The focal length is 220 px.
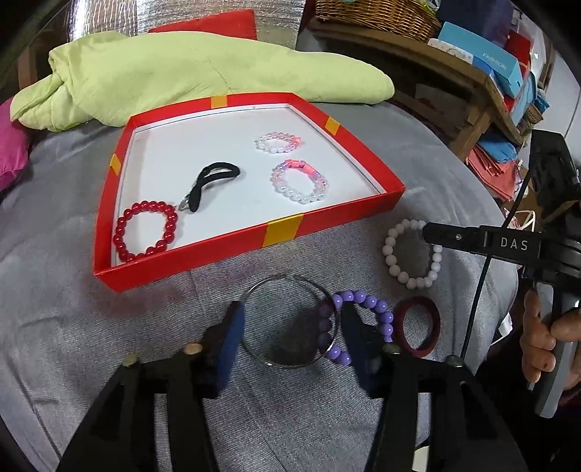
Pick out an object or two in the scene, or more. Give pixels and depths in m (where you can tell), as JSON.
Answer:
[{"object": "silver bangle", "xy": [291, 321]}, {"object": "grey table", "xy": [91, 327]}, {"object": "red bead bracelet", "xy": [145, 232]}, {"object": "purple bead bracelet", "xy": [360, 296]}, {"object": "black hair tie", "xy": [195, 197]}, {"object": "red tray", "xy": [327, 218], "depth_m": 0.168}]

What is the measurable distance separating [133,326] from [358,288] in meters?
0.162

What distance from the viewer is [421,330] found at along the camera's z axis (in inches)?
5.77

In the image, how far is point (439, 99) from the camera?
575mm

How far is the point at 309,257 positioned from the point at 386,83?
51.6cm

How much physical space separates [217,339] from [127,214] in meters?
0.150

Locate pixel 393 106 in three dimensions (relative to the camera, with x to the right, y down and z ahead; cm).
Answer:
(29.2, -40.3, 48.7)

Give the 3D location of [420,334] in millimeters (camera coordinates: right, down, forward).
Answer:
(102, 67, 145)

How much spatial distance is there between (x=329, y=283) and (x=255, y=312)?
5.6cm

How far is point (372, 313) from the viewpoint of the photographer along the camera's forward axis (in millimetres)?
149

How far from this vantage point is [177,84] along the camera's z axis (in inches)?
10.16

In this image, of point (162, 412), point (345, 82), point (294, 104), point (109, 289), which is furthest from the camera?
point (345, 82)

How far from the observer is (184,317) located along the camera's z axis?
0.418 ft

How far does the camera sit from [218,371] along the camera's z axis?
66 millimetres

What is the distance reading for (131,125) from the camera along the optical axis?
0.222m

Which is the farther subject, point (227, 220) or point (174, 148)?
point (174, 148)

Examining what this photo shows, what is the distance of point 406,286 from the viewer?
0.165 metres

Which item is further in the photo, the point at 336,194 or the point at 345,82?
the point at 345,82
